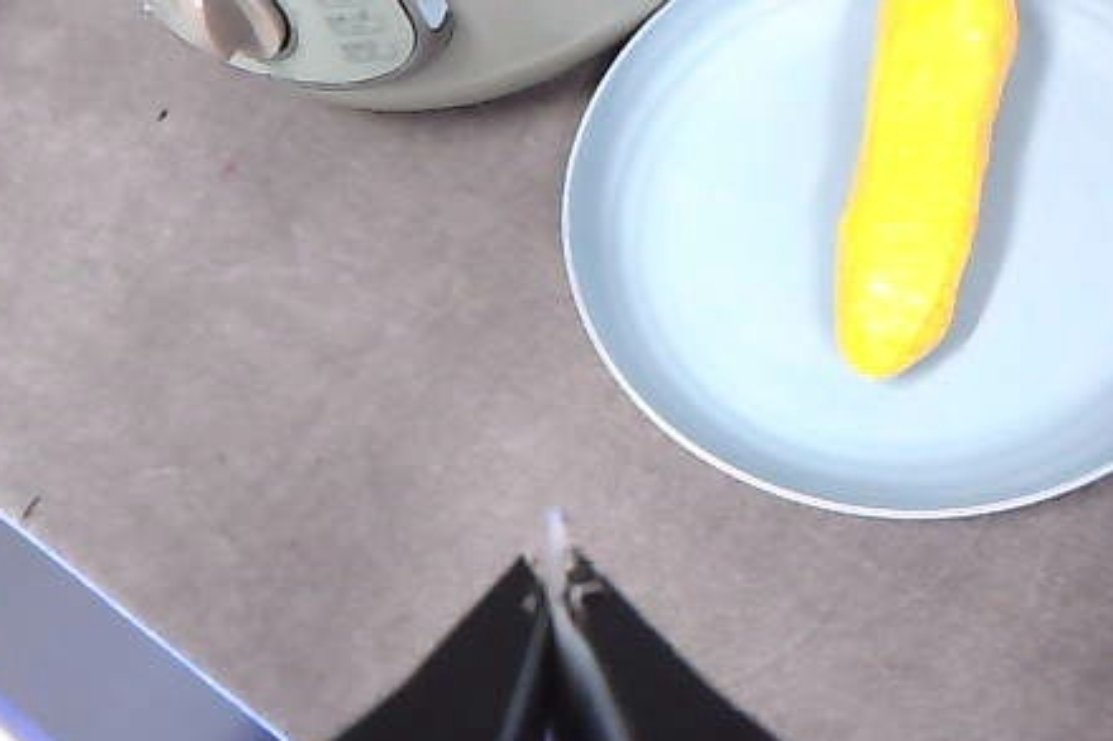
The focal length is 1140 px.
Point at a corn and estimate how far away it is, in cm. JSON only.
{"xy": [924, 163], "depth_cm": 31.9}
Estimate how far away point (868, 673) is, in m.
0.309
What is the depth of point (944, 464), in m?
0.319
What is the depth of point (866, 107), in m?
0.366
